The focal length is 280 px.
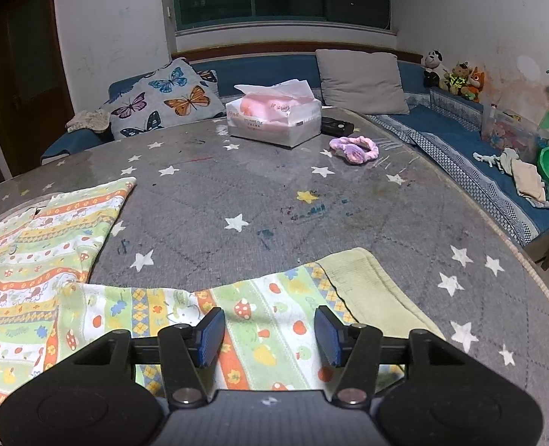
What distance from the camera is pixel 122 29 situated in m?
1.322

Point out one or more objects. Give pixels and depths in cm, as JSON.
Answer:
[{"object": "blue sofa", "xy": [458, 136], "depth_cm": 129.5}, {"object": "dark remote", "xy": [337, 126], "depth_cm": 40.4}, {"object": "tissue pack", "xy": [275, 117], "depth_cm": 35.7}, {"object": "purple headband", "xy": [354, 147], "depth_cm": 32.2}, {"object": "butterfly cushion", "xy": [164, 98], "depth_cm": 130.6}, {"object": "grey cushion", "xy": [360, 81], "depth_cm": 156.9}]

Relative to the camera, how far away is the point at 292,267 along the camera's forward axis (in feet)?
0.656

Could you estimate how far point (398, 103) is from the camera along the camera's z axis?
161.8 cm

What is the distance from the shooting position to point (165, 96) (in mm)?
1310

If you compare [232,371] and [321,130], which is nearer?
[232,371]

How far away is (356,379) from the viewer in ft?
0.193

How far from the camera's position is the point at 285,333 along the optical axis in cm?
15.2

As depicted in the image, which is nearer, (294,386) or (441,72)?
(294,386)

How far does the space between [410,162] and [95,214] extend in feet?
1.274

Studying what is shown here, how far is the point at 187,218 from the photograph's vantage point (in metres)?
0.253

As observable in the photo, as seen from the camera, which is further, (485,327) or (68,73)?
(68,73)

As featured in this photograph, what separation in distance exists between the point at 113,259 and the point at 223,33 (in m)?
2.310

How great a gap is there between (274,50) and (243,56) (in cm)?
33.8

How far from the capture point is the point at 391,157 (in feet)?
1.135

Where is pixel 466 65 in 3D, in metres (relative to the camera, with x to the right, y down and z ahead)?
(1.352, -1.154, 1.404)

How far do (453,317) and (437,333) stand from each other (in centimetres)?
2.2

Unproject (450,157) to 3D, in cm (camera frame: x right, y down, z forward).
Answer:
(82.1, -32.4, 110.2)
